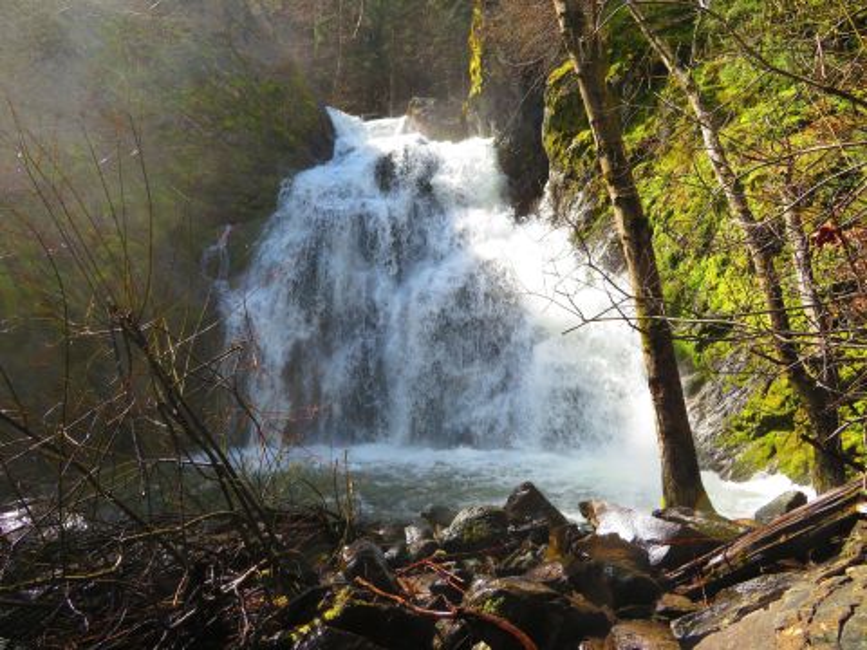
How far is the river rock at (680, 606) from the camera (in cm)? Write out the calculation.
Edges: (658, 600), (700, 608)
True size ≈ 21.2 cm
Size in the image = √((700 − 658)² + (608 − 600)²) = 43 px
Focal length ≈ 680 px
Depth = focal length × true size / size in the image = 680 × 21.2 / 43 = 335.3 cm
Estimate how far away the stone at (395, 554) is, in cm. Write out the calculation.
Edges: (385, 560), (408, 551)
True size ≈ 17.7 cm
Size in the image = √((408 − 385)² + (560 − 551)²) = 25 px
Depth = focal length × true size / size in the image = 680 × 17.7 / 25 = 481.4 cm
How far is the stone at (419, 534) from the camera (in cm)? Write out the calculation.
Edges: (403, 532), (432, 533)
True size ≈ 24.1 cm
Size in the image = √((432 − 403)² + (533 − 532)²) = 29 px
Depth = focal length × true size / size in the image = 680 × 24.1 / 29 = 565.1 cm
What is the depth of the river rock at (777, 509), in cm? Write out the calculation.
Edges: (753, 519), (805, 493)
True size ≈ 39.9 cm
Size in the image = √((805 − 753)² + (519 − 493)²) = 58 px
Depth = focal length × true size / size in the image = 680 × 39.9 / 58 = 467.8 cm
